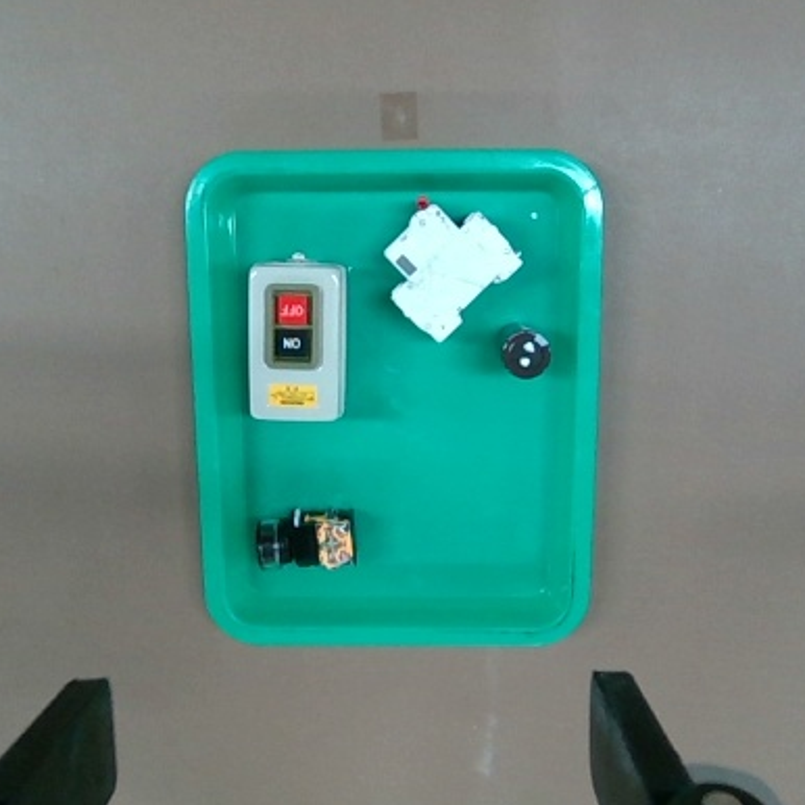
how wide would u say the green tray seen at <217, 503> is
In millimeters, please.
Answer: 265 mm
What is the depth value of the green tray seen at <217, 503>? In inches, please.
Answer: 21.3 in
